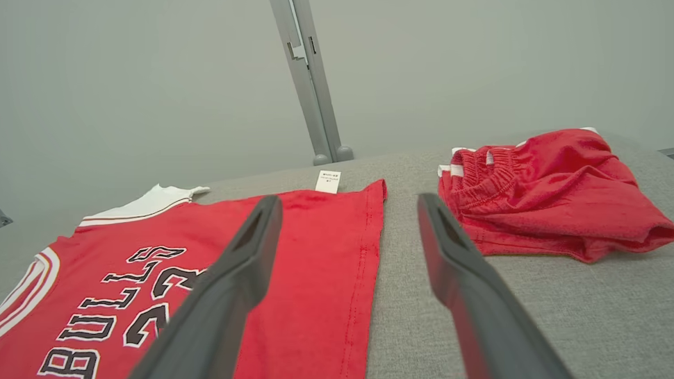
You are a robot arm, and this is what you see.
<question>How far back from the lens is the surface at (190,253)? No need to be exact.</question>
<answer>0.36 m</answer>
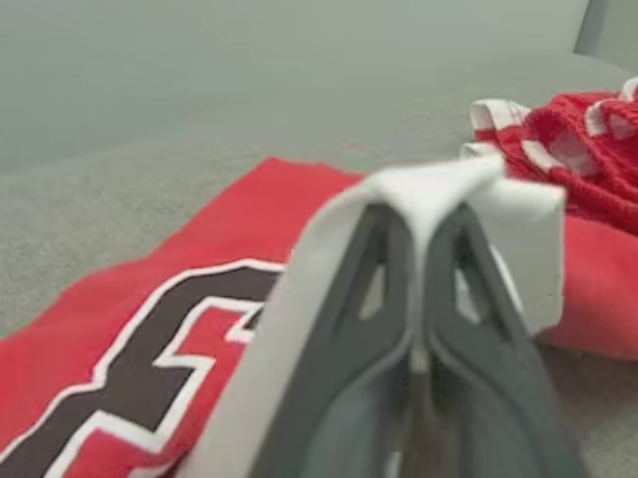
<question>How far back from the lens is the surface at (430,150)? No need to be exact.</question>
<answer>0.38 m</answer>
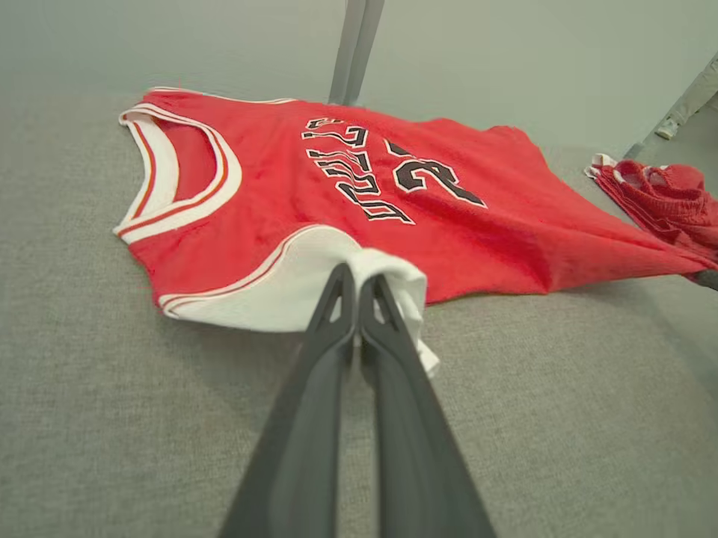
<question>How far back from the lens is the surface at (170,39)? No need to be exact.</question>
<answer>0.53 m</answer>
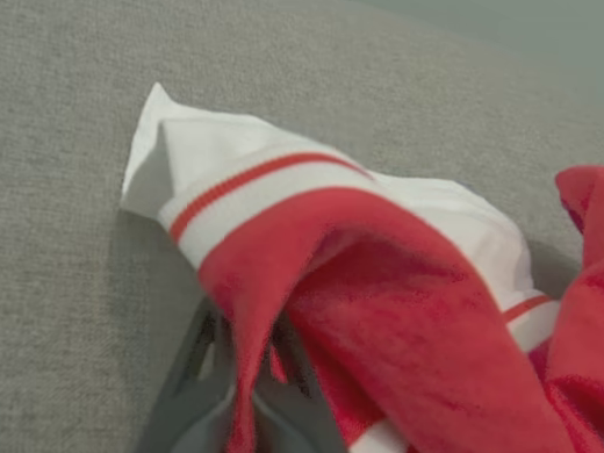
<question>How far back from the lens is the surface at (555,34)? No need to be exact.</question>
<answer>0.79 m</answer>
